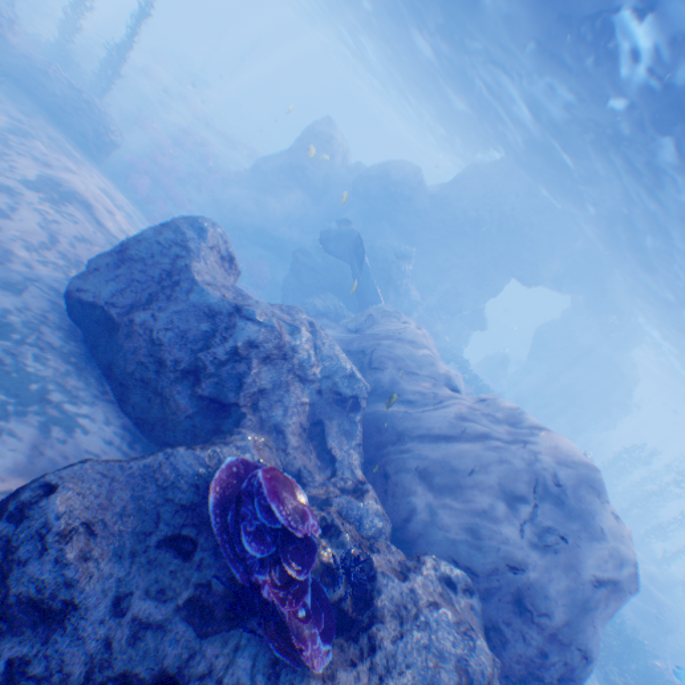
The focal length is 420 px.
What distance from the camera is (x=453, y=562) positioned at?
6.45 m

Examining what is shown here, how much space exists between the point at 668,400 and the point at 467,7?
65893 millimetres

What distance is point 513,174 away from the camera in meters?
26.7

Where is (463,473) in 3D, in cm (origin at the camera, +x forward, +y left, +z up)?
(756, -222, -239)

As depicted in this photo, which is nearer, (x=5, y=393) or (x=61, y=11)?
(x=5, y=393)

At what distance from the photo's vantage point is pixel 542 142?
1992 cm

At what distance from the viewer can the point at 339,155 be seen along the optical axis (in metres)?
27.3

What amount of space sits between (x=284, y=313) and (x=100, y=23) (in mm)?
39329

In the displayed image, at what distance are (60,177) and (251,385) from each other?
9.23m

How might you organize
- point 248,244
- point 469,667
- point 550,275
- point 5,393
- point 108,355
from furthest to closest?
point 550,275 > point 248,244 > point 108,355 > point 5,393 > point 469,667

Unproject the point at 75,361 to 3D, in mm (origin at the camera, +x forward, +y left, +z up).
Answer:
(6915, 4248, -324)

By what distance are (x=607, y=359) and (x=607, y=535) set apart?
33.6m

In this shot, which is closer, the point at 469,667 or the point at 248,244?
the point at 469,667

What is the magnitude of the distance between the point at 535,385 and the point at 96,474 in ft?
129

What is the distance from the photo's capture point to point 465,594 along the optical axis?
5645 millimetres

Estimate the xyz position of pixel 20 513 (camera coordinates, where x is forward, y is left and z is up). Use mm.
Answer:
(3994, 2989, -1597)

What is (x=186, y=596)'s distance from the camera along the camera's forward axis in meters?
4.11

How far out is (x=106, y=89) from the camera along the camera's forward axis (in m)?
22.0

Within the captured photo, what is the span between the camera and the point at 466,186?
87.8 ft

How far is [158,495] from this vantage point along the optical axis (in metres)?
4.64

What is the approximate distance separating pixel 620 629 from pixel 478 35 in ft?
76.4

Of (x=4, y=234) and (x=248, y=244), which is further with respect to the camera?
(x=248, y=244)

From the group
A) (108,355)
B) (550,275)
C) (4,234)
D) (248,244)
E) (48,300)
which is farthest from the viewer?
(550,275)
